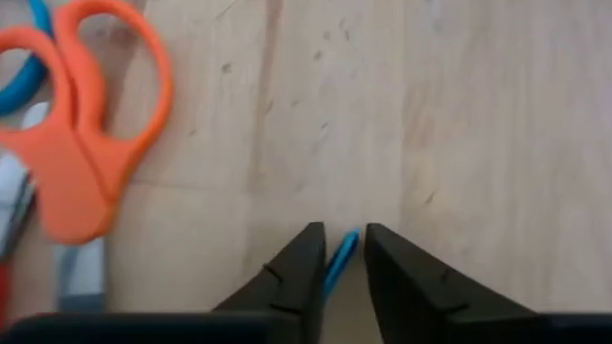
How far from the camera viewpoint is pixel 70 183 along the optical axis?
94 millimetres

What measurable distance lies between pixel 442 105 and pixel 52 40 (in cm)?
12.3

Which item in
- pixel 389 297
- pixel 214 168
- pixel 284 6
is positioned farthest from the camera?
pixel 284 6

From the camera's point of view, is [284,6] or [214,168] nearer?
[214,168]

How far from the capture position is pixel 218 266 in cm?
10.0

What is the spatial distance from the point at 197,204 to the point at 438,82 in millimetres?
88

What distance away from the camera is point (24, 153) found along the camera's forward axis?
94 millimetres

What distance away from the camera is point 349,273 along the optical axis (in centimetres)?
10.2

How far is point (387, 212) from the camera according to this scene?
0.108 metres

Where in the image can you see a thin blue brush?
(339, 258)

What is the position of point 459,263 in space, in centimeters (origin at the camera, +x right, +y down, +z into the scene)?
(4.7, 2.8, 11.0)

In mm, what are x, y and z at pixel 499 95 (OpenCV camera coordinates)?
(67, -26, 124)

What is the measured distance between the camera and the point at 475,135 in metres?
0.120

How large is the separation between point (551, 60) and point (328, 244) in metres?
0.105

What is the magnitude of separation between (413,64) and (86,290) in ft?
0.392

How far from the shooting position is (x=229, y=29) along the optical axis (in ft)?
0.407

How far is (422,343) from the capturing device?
0.066 metres

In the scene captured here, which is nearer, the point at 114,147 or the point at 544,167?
the point at 114,147
